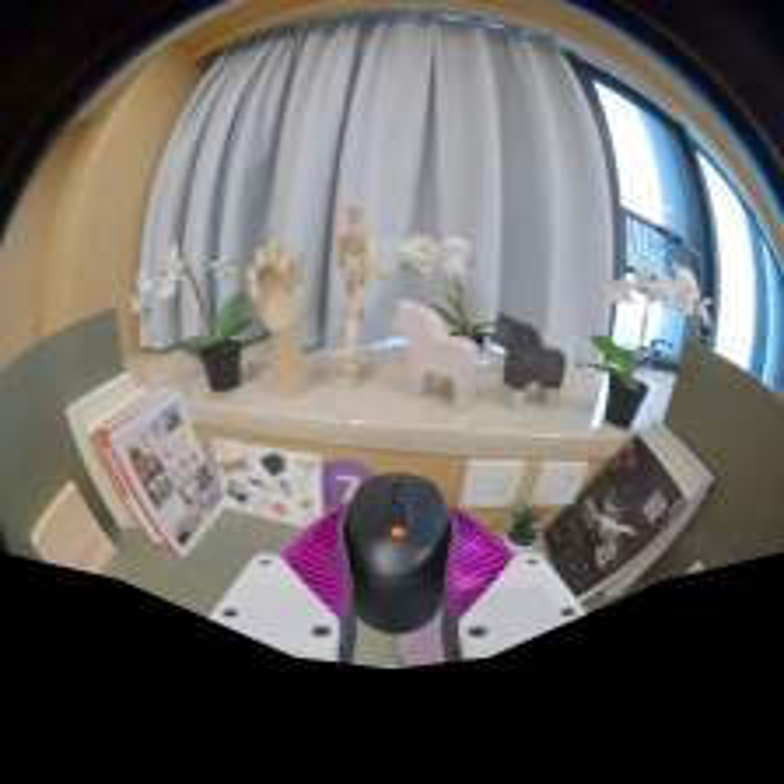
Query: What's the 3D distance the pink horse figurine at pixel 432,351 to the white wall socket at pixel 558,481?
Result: Roughly 29.5 cm.
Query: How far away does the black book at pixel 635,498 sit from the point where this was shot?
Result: Around 31.7 cm.
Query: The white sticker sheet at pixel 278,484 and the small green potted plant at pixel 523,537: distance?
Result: 41.1 cm or so.
